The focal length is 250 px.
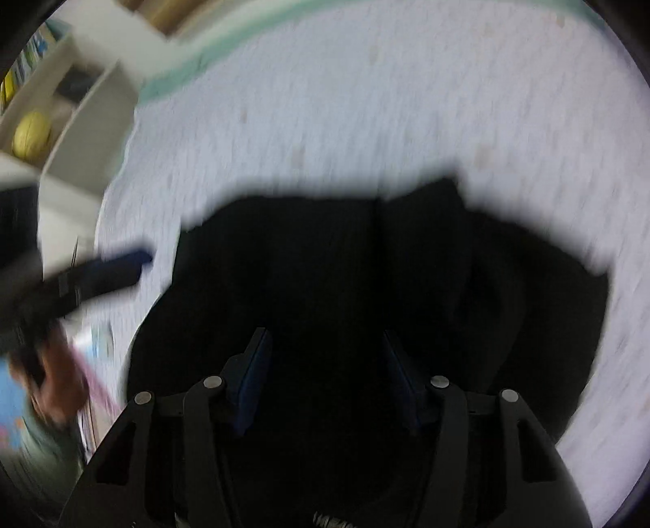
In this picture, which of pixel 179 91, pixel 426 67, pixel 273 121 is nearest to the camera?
pixel 426 67

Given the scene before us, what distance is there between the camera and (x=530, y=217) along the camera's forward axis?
0.620 feet

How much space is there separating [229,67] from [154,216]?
1.643 ft

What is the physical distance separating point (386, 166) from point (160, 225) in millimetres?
507

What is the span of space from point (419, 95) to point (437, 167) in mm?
132

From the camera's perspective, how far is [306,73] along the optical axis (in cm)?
38.0

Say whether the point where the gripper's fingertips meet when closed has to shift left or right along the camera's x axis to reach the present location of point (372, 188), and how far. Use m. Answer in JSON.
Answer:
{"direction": "right", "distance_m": 0.059}

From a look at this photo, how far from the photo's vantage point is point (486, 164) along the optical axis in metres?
0.220

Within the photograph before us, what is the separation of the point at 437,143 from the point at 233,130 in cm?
39.9

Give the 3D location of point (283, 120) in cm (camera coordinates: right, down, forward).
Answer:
(-6.7, -26.1, 38.0)

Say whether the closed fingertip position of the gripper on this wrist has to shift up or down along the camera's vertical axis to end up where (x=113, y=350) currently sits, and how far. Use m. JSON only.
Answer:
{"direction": "down", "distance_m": 0.198}

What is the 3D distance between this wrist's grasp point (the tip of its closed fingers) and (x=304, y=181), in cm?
25.6

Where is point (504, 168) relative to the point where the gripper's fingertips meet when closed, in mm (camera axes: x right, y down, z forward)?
(204, -150, 80)

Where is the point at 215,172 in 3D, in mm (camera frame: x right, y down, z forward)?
(-208, -190, 434)

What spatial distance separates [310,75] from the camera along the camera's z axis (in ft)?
1.227

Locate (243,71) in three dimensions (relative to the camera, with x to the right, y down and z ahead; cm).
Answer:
(-20.9, -53.0, 49.0)

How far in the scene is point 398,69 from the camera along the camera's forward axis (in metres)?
0.294

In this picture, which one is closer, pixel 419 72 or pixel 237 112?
pixel 419 72

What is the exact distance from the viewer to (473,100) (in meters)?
0.234

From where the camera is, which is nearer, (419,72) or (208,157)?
(419,72)

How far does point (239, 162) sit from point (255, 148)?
39mm

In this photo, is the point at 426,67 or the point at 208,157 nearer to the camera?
the point at 426,67

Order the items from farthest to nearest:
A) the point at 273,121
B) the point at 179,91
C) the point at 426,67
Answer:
1. the point at 179,91
2. the point at 273,121
3. the point at 426,67

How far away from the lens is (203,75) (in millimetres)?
610

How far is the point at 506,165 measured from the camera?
20.8 cm

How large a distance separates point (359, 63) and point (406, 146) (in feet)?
0.747

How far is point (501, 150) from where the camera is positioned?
0.697ft
